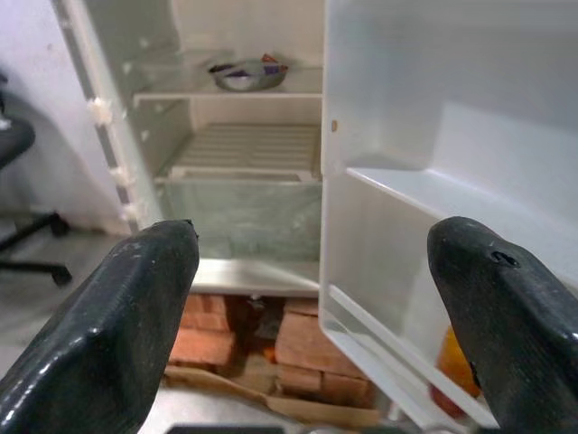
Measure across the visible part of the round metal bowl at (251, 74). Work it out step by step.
True span ≈ 14.5 cm
Opposite edges: (215, 81), (288, 68)
Span in pixels = √((288 - 215)² + (81 - 68)²) = 74 px
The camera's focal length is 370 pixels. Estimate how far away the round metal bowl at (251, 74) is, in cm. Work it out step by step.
Distance from the camera = focal length × true span / span in pixels = 370 × 14.5 / 74 = 72.5 cm
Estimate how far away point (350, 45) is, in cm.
42.6
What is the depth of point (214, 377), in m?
0.873
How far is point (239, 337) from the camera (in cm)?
99.0
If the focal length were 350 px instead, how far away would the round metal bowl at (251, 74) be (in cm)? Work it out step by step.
Distance from the camera = focal length × true span / span in pixels = 350 × 14.5 / 74 = 68.6 cm
